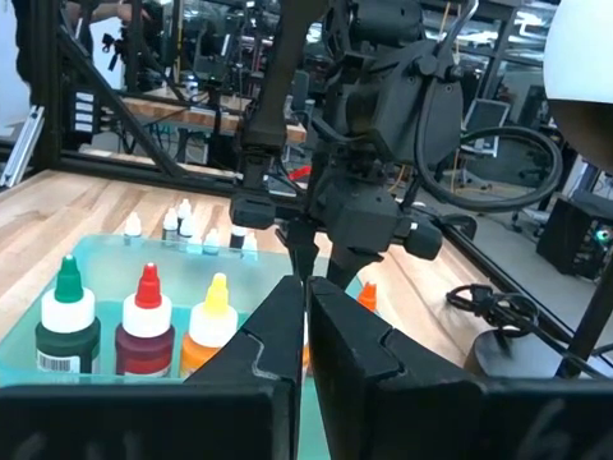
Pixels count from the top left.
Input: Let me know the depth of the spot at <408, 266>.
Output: 62.1 centimeters
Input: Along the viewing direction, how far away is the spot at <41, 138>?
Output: 69.2 centimeters
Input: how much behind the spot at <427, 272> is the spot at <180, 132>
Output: 119.1 centimeters
